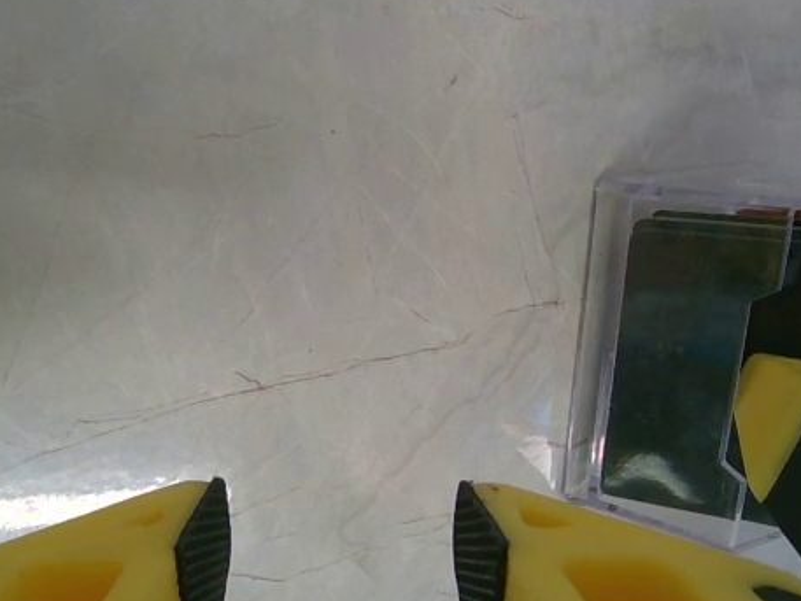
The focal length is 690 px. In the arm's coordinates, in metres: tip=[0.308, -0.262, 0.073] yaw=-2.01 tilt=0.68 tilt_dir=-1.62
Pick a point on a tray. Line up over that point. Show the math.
Tray: pixel (591, 344)
Where the gripper would land: (174, 391)
Offset right in the image: about 0.134 m
Offset up in the image: about -0.019 m (measured parallel to the ground, though from here the point appears above the landing spot)
Image right, in the arm's axes = (cos(yaw), sin(yaw)) = (cos(-2.01), sin(-2.01)) = (-0.425, -0.905)
Image up, in the arm's axes = (-sin(yaw), cos(yaw)) = (0.905, -0.425)
Move = offset right * image right + offset up * image up = 0.134 * (-0.425, -0.905) + (-0.019) * (0.905, -0.425) = (-0.074, -0.113) m
Target = tip + move = (0.308, -0.262) + (-0.074, -0.113) = (0.234, -0.375) m
Length of the move = sqrt((-0.074)^2 + (-0.113)^2) = 0.135 m
Lined up already (within 0.02 m)? 0.135 >= 0.02, so no
